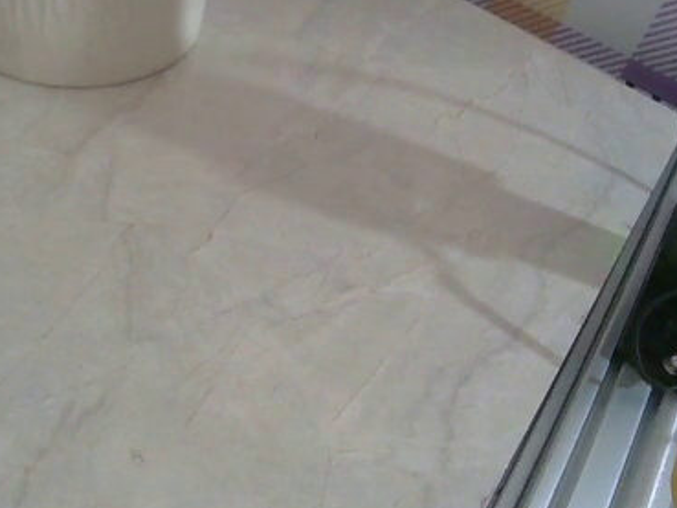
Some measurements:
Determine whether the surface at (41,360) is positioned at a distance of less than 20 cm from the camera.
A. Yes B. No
B

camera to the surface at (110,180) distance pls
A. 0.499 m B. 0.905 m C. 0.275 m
A

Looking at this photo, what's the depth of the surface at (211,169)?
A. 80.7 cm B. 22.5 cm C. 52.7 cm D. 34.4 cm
C

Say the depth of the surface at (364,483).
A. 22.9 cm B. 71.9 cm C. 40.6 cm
C

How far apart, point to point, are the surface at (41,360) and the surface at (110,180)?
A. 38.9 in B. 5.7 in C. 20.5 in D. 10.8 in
B

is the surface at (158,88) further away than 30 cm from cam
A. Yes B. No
A

